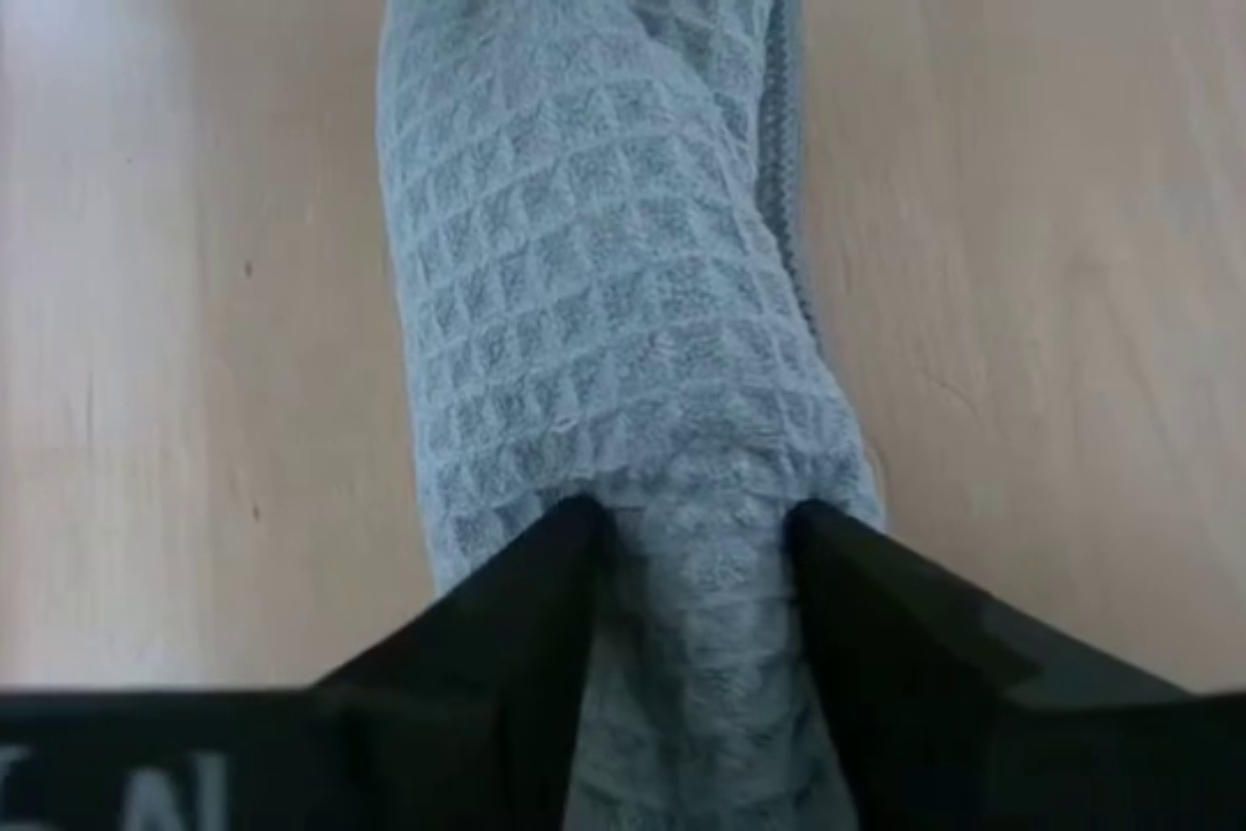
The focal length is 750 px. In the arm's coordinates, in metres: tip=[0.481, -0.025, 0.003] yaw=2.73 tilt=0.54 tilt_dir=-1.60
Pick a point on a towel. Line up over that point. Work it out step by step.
Towel: pixel (619, 379)
Where the gripper would land: (705, 543)
Error right in the picture ≈ -0.010 m
Error up in the picture ≈ 0.023 m
Picture right, in the arm's axes = (cos(yaw), sin(yaw)) = (cos(2.73), sin(2.73)) = (-0.916, 0.400)
Picture up, in the arm's axes = (-sin(yaw), cos(yaw)) = (-0.400, -0.916)
Move = error right × picture right + error up × picture up = -0.010 × (-0.916, 0.400) + 0.023 × (-0.400, -0.916) = (0.000, -0.025) m
Target = tip + move = (0.481, -0.025) + (0.000, -0.025) = (0.481, -0.050) m
Distance to move = √(0.000² + (-0.025)²) = 0.025 m
Lined up to begin with (within 0.02 m)? 0.025 ≥ 0.02, so no
